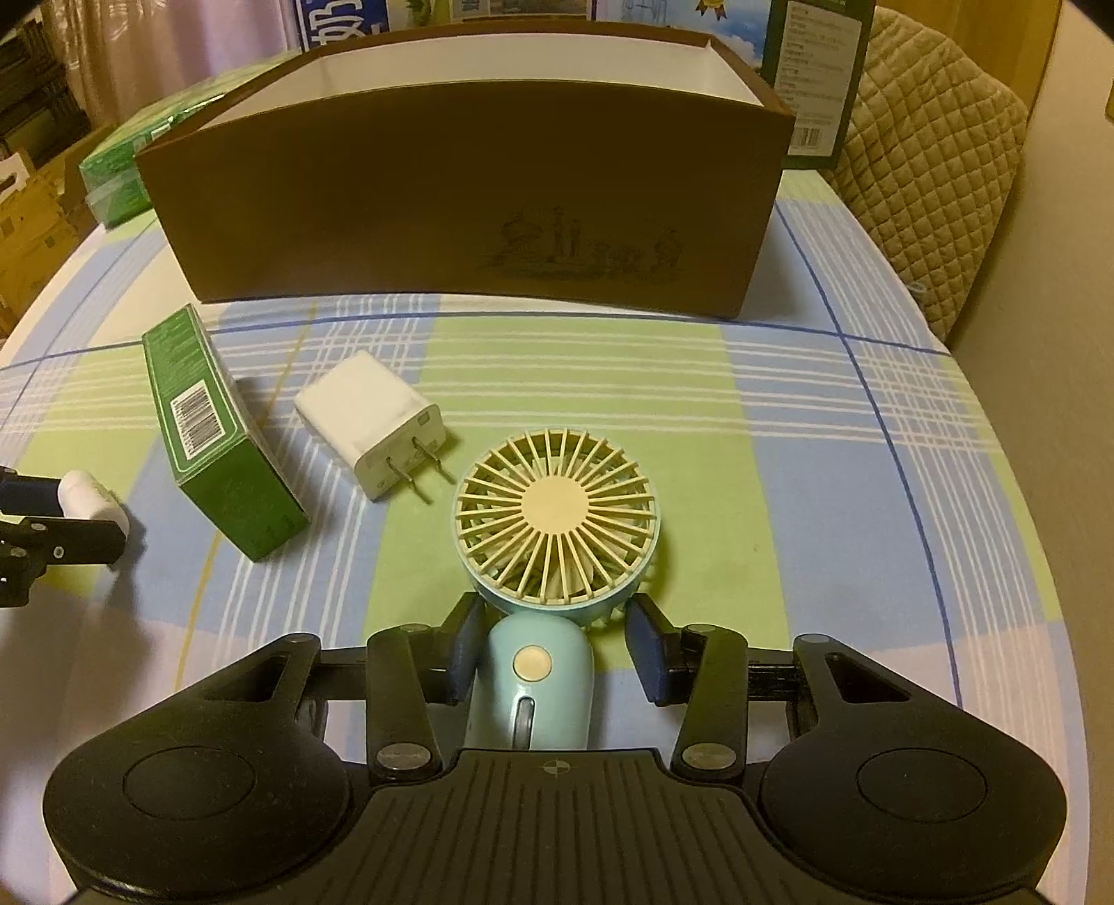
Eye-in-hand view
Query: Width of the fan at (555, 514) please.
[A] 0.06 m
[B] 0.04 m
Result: [A] 0.06 m
